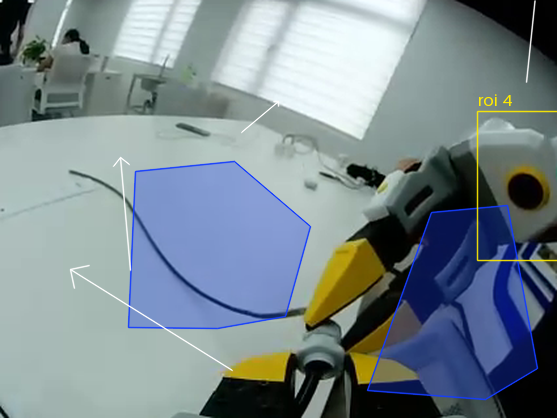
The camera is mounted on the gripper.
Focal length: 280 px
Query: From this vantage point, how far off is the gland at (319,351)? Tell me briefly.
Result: 105 mm from the camera.
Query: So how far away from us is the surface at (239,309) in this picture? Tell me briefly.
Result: Around 381 mm.
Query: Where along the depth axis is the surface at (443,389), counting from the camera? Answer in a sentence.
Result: The surface at (443,389) sits about 197 mm away.
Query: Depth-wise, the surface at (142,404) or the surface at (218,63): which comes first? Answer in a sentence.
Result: It's the surface at (142,404).
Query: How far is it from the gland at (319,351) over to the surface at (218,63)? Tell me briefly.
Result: About 3183 mm.
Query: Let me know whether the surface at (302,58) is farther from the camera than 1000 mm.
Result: Yes
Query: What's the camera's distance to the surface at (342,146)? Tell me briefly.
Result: Depth: 2376 mm.
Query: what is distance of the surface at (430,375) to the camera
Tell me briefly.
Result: About 224 mm from the camera.
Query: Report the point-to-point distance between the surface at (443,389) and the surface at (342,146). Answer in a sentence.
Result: I get 2338 mm.
